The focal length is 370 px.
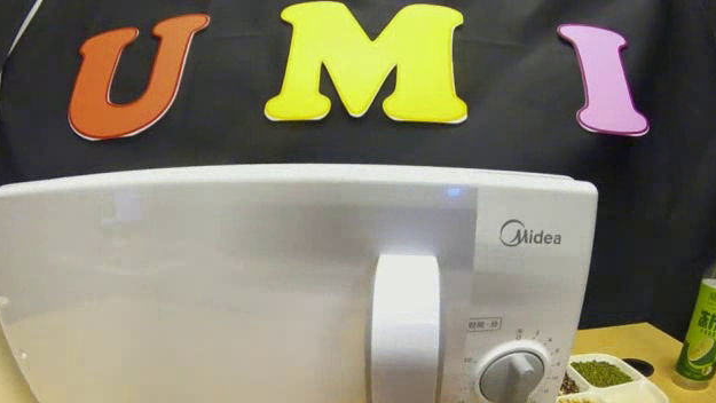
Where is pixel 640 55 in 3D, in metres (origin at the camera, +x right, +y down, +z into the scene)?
(0.568, -0.388, 0.547)

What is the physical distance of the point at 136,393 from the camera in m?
0.145

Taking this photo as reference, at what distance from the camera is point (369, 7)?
598 millimetres

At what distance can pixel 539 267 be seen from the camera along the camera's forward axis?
0.143 m

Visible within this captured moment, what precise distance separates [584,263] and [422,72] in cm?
52.6

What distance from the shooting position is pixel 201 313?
13.8cm

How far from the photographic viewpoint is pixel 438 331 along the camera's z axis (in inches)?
4.07

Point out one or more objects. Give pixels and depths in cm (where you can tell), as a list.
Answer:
- control dial [511,376]: 14.3 cm
- green-labelled clear plastic bottle [710,316]
- white box-shaped microwave oven [231,316]: 13.7 cm

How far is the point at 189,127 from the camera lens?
582 mm

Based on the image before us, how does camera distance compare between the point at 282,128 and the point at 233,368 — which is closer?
the point at 233,368

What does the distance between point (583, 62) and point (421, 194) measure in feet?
2.160

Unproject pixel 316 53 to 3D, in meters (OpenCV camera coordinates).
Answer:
(-0.079, -0.296, 0.594)

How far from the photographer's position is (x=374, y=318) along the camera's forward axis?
10.7 cm

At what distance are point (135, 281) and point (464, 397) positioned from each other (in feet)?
0.553

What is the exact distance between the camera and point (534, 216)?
0.465ft

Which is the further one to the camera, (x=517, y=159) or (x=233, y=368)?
(x=517, y=159)

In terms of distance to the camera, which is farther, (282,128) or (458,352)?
(282,128)

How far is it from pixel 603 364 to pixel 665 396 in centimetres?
10.1
